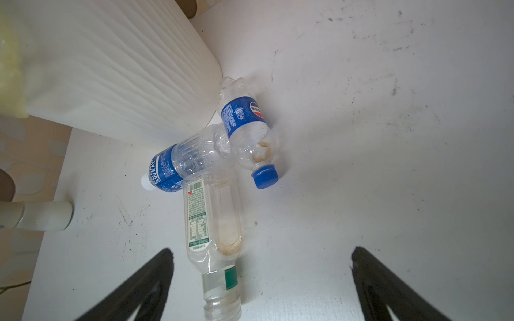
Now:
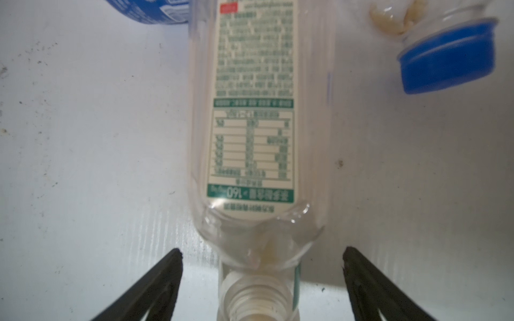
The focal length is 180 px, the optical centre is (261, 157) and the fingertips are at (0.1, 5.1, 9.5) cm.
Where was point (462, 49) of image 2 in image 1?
[265, 173]
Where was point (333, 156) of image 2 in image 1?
[251, 220]
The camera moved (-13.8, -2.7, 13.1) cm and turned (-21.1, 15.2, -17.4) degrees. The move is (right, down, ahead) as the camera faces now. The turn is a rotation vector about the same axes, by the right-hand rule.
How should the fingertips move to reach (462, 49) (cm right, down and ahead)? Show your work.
Match in image 1: (265, 173)
Lens distortion: small
Corrected for the turn = (265, 173) rotated by (21.1, -15.2, 17.4) degrees = (221, 98)
Parallax in x = 221 - 462 = -241 px
Pixels from centre = 221 - 261 = -40 px
Depth = (focal length × move right - pixels from centre × move ahead) / parallax = (180 × (-13.8) - (-40) × 13.1) / (-241) = (-2484 - (-524)) / (-241) = -1960 / (-241) = 8.1 cm
Right of the camera ≈ 9.1 cm
Down from the camera ≈ -4.6 cm
From the fingertips = (right, down, depth) - fingertips = (9.1, -4.6, 8.1) - (0.1, 5.1, 9.5) = (9.0, -9.7, -1.4) cm
If I closed now, would that point be between the fingertips? no
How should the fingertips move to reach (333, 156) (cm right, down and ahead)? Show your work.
Match in image 1: (251, 220)
Lens distortion: small
Corrected for the turn = (251, 220) rotated by (21.1, -15.2, 17.4) degrees = (194, 140)
Parallax in x = 194 - 333 = -139 px
Pixels from centre = 194 - 261 = -67 px
Depth = (focal length × move right - pixels from centre × move ahead) / parallax = (180 × (-13.8) - (-67) × 13.1) / (-139) = (-2484 - (-877.7)) / (-139) = -1606.3 / (-139) = 11.6 cm
Right of the camera = (x - centre x) × depth / focal length = (333 - 261) × 11.6 / 180 = 4.6 cm
Down from the camera = (y - centre y) × depth / focal length = (156 - 157) × 11.6 / 180 = -0.1 cm
From the fingertips = (right, down, depth) - fingertips = (4.6, -0.1, 11.6) - (0.1, 5.1, 9.5) = (4.5, -5.2, 2.1) cm
If I closed now, would that point be between the fingertips? no
